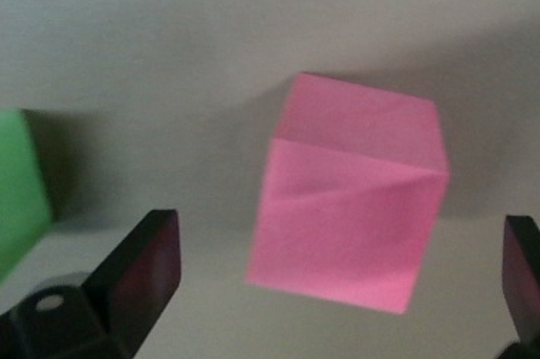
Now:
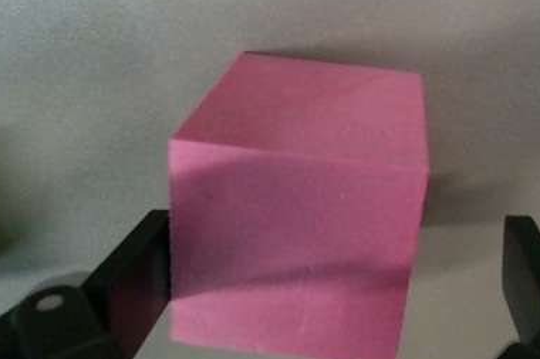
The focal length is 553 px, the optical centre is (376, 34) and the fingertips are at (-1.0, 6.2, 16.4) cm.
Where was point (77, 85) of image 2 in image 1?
[156, 76]
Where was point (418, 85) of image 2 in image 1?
[435, 110]
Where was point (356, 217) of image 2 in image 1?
[394, 203]
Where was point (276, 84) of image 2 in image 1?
[334, 101]
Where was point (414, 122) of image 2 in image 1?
[435, 138]
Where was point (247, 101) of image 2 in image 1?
[317, 113]
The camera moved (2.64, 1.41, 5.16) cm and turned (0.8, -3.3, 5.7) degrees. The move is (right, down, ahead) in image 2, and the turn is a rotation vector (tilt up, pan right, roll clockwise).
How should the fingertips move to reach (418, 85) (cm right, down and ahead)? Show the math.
Same point in image 1: (435, 110)
Lens distortion: small
With the camera's turn undone = (435, 110) rotated by (-0.8, 3.3, -5.7) degrees = (475, 111)
Shift in x = 475 - 418 = 57 px
Pixels from centre = 475 - 376 = 99 px
Depth = (focal length * move right - pixels from centre * move ahead) / shift = (553 * 2.64 - 99 * 5.16) / 57 = (1459.92 - 510.84) / 57 = 949.08 / 57 = 16.7 cm
Right of the camera = (x - centre x) * depth / focal length = (418 - 376) * 16.7 / 553 = 1.3 cm
Down from the camera = (y - centre y) * depth / focal length = (85 - 34) * 16.7 / 553 = 1.5 cm
Offset = (right, down, depth) - fingertips = (1.3, 1.5, 16.7) - (-1.0, 6.2, 16.4) = (2.3, -4.7, 0.3) cm
Would the fingertips close on that exact spot? no
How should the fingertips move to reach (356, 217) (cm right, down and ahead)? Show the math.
Same point in image 1: (394, 203)
Lens distortion: small
With the camera's turn undone = (394, 203) rotated by (-0.8, 3.3, -5.7) degrees = (443, 208)
Shift in x = 443 - 356 = 87 px
Pixels from centre = 443 - 376 = 67 px
Depth = (focal length * move right - pixels from centre * move ahead) / shift = (553 * 2.64 - 67 * 5.16) / 87 = (1459.92 - 345.72) / 87 = 1114.2 / 87 = 12.8 cm
Right of the camera = (x - centre x) * depth / focal length = (356 - 376) * 12.8 / 553 = -0.5 cm
Down from the camera = (y - centre y) * depth / focal length = (217 - 34) * 12.8 / 553 = 4.2 cm
Offset = (right, down, depth) - fingertips = (-0.5, 4.2, 12.8) - (-1.0, 6.2, 16.4) = (0.5, -2.0, -3.6) cm
Would the fingertips close on that exact spot? no
